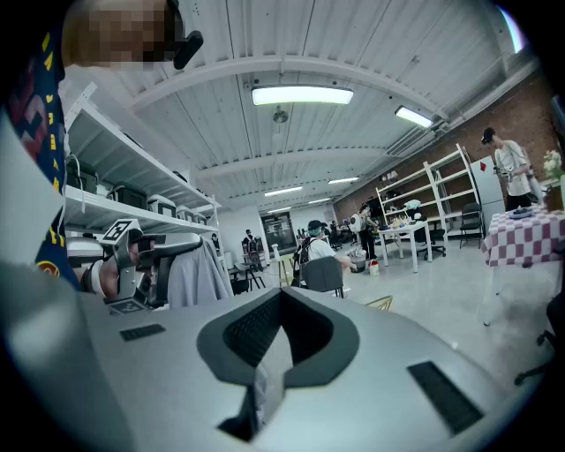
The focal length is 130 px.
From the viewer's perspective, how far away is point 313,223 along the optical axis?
1708 mm

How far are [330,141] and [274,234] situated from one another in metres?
3.88

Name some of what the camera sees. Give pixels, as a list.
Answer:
- clothing (199, 276)

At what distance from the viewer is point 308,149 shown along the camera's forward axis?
2.98 metres

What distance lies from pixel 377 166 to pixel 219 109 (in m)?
5.38

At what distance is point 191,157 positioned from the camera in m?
2.24

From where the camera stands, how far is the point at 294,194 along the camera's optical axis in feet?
17.35

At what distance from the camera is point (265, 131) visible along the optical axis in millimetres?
2143

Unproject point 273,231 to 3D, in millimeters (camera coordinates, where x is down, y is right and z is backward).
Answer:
(396, -364, -5430)

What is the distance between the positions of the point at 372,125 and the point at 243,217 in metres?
5.04

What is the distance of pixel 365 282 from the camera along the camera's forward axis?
80.10 inches

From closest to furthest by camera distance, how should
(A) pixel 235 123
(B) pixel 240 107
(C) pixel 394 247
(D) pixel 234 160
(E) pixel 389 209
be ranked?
(B) pixel 240 107 → (A) pixel 235 123 → (D) pixel 234 160 → (C) pixel 394 247 → (E) pixel 389 209

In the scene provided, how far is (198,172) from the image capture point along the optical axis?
8.858 ft

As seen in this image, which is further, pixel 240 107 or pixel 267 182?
pixel 267 182

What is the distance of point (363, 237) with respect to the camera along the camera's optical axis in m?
3.08

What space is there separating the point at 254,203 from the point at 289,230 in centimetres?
179.3

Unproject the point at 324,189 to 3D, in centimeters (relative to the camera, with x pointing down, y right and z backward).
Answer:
(-135.7, 175.2, -527.9)

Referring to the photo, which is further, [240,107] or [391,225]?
[391,225]
